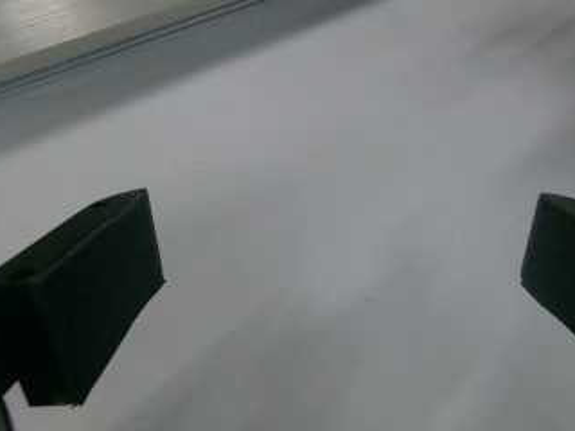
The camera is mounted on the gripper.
1. I want to know how far the spot at <471, 131> is from the camera.
A) 14 in B) 44 in C) 8 in D) 25 in
C) 8 in
2. Pick the nearer of the spot at <128, 126> and the spot at <175, 257>.
A) the spot at <175, 257> B) the spot at <128, 126>
A) the spot at <175, 257>
3. quick check: the spot at <279, 369> or the spot at <6, 115> closer to cam?
A) the spot at <279, 369> B) the spot at <6, 115>
A) the spot at <279, 369>
